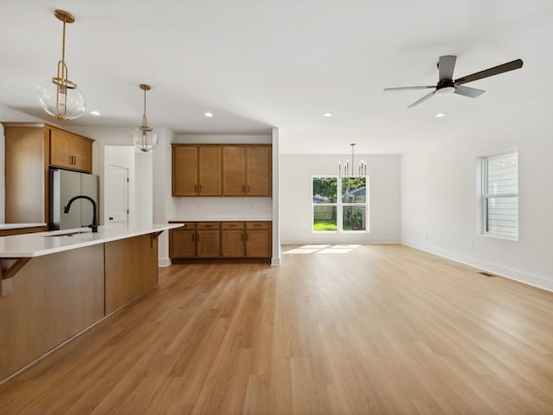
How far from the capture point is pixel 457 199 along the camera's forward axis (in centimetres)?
574

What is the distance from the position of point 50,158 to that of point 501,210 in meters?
7.30

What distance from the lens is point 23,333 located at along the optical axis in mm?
2066

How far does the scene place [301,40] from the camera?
260 centimetres

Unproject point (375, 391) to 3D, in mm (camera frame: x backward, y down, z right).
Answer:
(-1729, 1107, 599)

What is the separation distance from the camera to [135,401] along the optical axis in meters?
1.69

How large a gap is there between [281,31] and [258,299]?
283cm

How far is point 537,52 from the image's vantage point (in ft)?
8.86

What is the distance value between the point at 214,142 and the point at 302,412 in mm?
5469

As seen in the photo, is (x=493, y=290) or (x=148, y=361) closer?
(x=148, y=361)

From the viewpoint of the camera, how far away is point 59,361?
217cm

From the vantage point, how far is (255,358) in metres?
2.15

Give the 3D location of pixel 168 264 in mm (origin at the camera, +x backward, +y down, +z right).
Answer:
(-5672, 1103, -2065)

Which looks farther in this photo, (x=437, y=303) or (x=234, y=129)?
(x=234, y=129)

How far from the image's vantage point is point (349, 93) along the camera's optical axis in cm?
379

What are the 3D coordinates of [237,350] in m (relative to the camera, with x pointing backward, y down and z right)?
(-2.28, 1.11, -0.30)

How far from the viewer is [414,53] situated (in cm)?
277

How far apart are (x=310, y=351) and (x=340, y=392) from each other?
52cm

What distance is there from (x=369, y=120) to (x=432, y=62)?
6.75ft

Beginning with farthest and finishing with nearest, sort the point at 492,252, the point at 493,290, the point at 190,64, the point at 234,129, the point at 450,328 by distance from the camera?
1. the point at 234,129
2. the point at 492,252
3. the point at 493,290
4. the point at 190,64
5. the point at 450,328

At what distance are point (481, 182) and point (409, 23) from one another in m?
4.00

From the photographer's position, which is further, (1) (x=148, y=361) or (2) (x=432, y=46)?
(2) (x=432, y=46)

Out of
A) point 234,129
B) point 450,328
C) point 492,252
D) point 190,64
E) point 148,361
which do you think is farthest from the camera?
point 234,129
